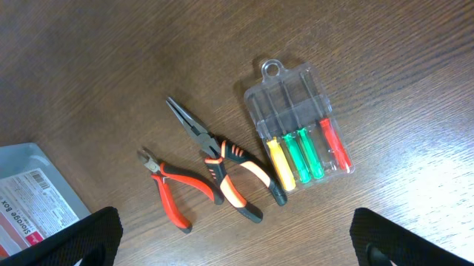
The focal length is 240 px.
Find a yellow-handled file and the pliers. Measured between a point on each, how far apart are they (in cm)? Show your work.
Yellow-handled file: pixel (278, 159), depth ≈ 23.9 cm
Pliers: pixel (221, 151), depth ≈ 25.3 cm
Difference in the image plane ≈ 5.9 cm
Depth difference = 25.3 - 23.9 = 1.4 cm
Total distance = √(difference in the image plane² + depth difference²) = √(5.9² + 1.4²) = 6.1 cm
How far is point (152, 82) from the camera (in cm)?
26.9
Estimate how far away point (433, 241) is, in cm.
24.3
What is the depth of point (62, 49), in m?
0.284
